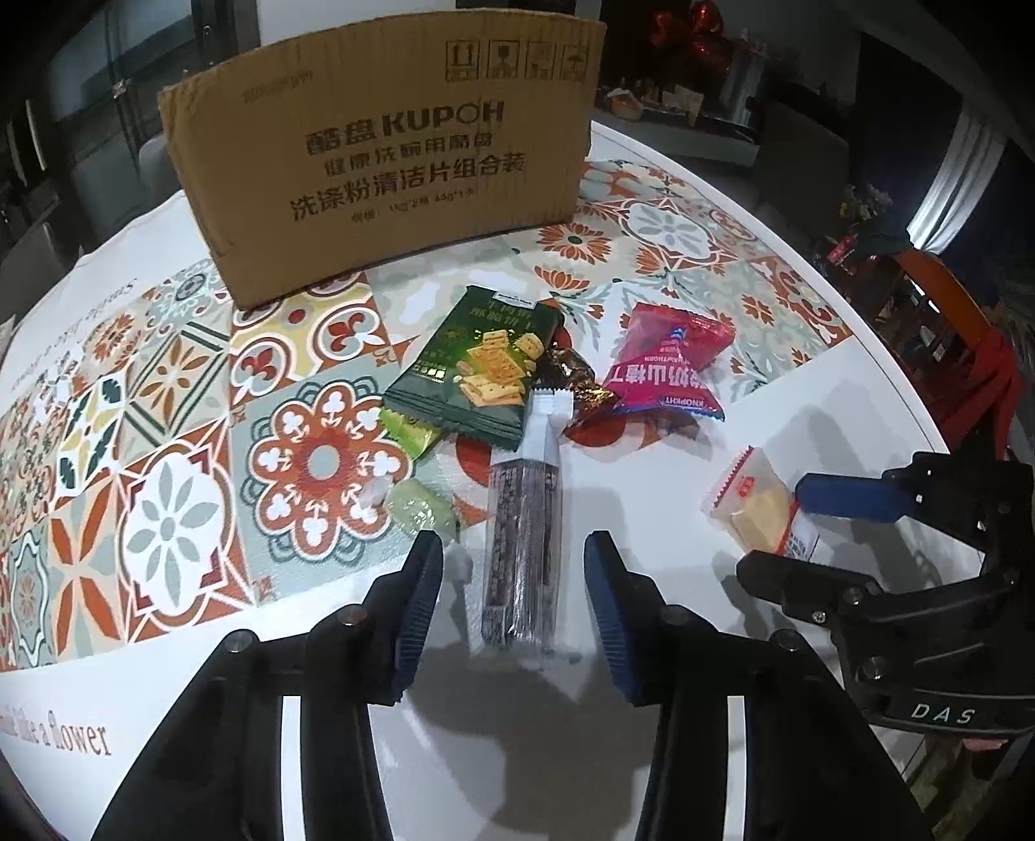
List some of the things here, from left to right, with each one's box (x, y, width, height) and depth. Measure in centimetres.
1. green snack packet: [378, 408, 64, 52], 15.7 cm
2. green snack packet: [383, 286, 180, 165], 14.8 cm
3. clear plastic wrapped snack: [480, 390, 93, 269], 12.3 cm
4. brown wrapped candy: [539, 344, 79, 82], 16.1 cm
5. pink snack packet: [604, 303, 130, 117], 15.6 cm
6. small yellow snack packet: [705, 447, 113, 114], 14.2 cm

